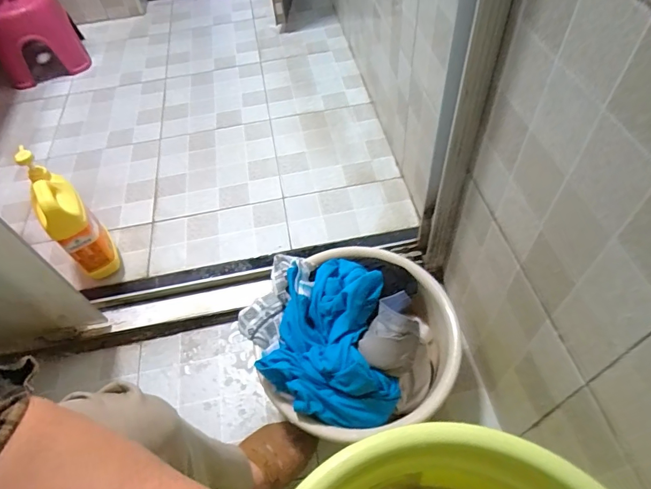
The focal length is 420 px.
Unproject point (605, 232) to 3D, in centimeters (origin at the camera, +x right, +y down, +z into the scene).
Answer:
(24.1, -1.0, 36.3)

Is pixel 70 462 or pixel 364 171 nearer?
pixel 70 462

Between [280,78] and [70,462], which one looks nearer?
[70,462]

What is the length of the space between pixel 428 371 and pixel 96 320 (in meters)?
0.604

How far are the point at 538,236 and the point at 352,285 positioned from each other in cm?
26.5

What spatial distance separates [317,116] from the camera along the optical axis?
45.22 inches

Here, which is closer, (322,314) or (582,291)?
(582,291)

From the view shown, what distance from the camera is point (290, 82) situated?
122.5 cm

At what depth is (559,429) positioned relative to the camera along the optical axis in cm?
49.6

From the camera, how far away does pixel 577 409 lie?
17.82 inches

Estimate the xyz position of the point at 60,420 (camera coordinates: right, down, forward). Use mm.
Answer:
(-151, 100, 240)

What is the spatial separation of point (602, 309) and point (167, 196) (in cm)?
91.0

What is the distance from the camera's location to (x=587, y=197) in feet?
1.241

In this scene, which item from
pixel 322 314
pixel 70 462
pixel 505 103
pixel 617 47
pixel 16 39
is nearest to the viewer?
pixel 70 462

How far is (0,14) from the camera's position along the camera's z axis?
1234mm

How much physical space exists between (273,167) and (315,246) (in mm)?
276

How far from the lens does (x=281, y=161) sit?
105.8 centimetres

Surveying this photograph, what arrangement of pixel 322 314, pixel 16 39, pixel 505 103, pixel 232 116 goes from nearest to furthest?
pixel 505 103 < pixel 322 314 < pixel 232 116 < pixel 16 39

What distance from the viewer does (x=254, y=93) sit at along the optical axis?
4.016 ft

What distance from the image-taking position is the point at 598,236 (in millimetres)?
371

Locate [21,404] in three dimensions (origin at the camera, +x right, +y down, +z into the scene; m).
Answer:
(-0.170, 0.089, 0.237)

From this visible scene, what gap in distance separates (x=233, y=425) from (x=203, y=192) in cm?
54.7

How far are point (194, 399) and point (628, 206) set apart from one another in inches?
27.36
